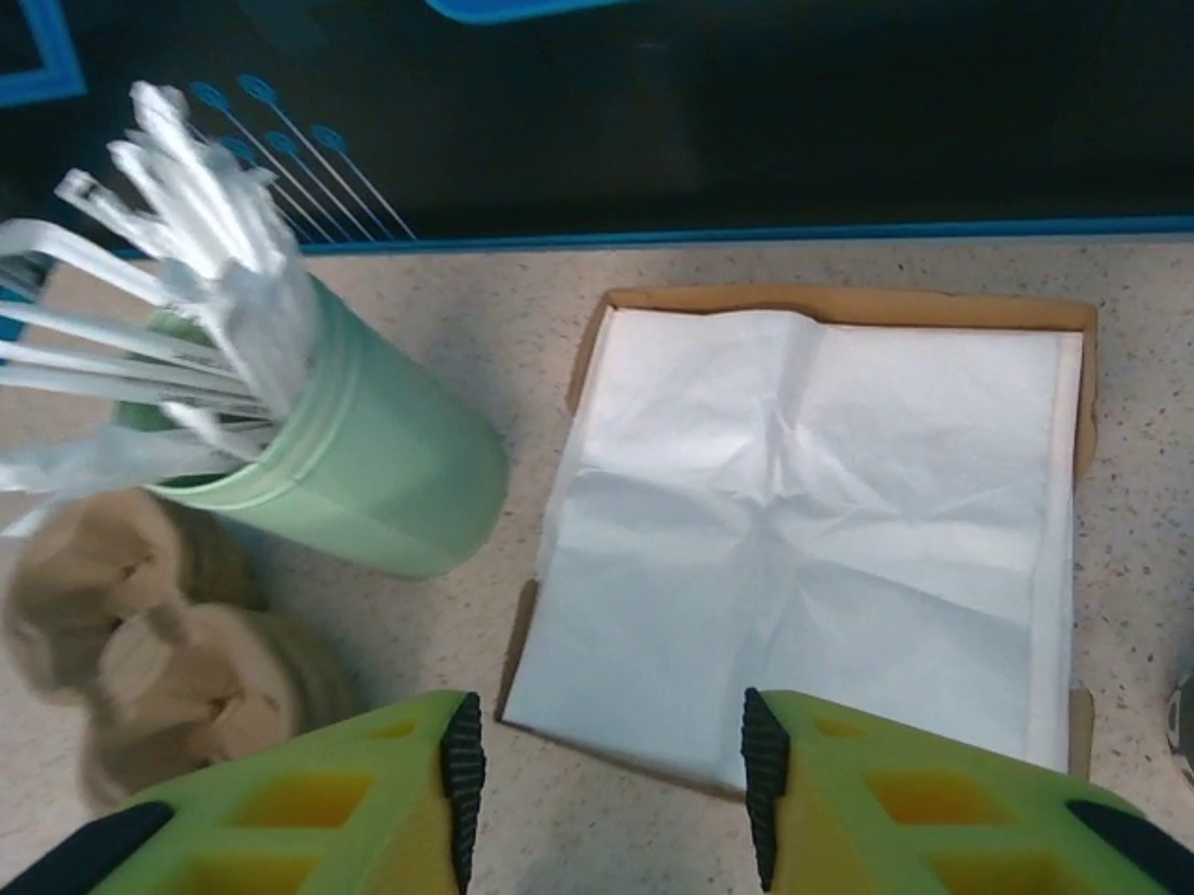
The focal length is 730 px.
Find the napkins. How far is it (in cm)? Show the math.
Position in the image: (821, 523)
Edge pixels: (546, 522), (1072, 565)
Size in pixels = √((1072 − 546)² + (565 − 522)²) = 528 px
Real size ≈ 21.2 cm
Distance from the camera = focal length × real size / size in pixels = 730 × 21.2 / 528 = 29.3 cm
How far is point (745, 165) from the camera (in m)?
0.379
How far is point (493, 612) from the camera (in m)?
0.380
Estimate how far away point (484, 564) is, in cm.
39.1
